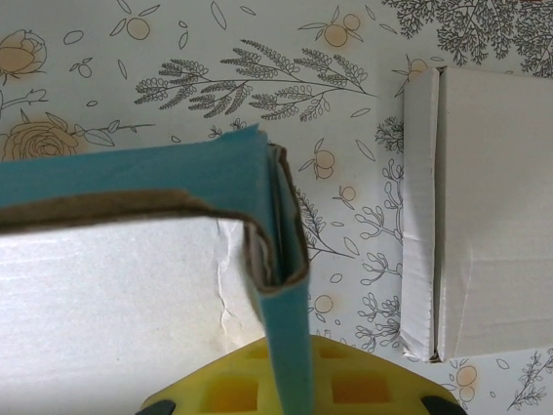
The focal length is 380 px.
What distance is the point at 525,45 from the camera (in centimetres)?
20.7

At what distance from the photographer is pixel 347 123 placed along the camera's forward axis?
0.185m

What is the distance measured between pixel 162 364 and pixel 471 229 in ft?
0.455

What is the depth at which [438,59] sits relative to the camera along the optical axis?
0.640ft

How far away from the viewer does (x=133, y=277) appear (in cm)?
13.0

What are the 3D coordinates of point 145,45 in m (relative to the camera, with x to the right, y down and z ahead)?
(-0.056, -0.069, 0.165)

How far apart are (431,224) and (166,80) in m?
0.131

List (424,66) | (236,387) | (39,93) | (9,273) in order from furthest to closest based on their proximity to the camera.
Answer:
(424,66) > (39,93) > (9,273) > (236,387)

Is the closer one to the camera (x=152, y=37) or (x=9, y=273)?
(x=9, y=273)

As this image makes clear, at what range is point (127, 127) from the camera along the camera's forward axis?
0.164 m

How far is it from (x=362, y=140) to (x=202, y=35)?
0.088 m

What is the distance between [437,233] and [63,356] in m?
0.153

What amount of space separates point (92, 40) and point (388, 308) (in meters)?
0.182

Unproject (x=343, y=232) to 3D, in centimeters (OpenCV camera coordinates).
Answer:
(3.3, 1.2, 18.5)

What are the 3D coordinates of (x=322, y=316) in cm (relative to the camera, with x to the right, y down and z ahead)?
(2.2, 5.3, 18.3)

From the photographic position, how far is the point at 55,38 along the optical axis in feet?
0.518

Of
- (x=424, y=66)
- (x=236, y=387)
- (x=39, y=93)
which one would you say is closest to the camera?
(x=236, y=387)

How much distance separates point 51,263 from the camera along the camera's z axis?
0.125 meters

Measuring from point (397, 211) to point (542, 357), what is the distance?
0.128 metres

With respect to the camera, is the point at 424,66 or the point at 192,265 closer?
the point at 192,265

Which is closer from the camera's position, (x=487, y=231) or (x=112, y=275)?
(x=112, y=275)

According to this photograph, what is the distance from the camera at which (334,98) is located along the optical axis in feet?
0.601

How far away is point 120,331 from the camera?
13.4cm
